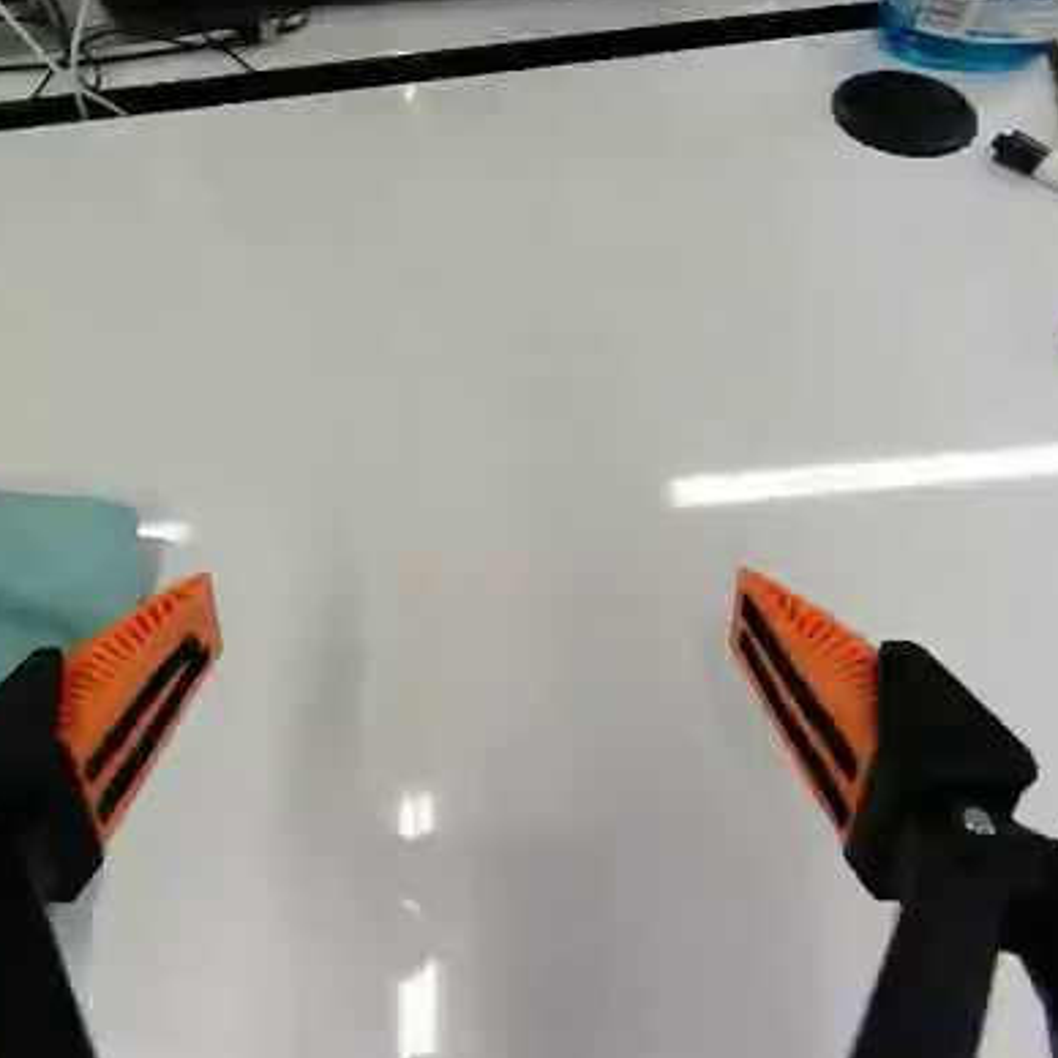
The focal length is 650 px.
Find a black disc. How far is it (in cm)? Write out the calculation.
Position in the image: (898, 113)
Edge pixels: (835, 114), (974, 114)
Apparent size = 974 − 835 = 139 px
True size ≈ 8.9 cm
Distance = focal length × true size ÷ apparent size = 650 × 8.9 ÷ 139 = 41.6 cm
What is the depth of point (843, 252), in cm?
36.4
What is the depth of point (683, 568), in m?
0.278
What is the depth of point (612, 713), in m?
0.252
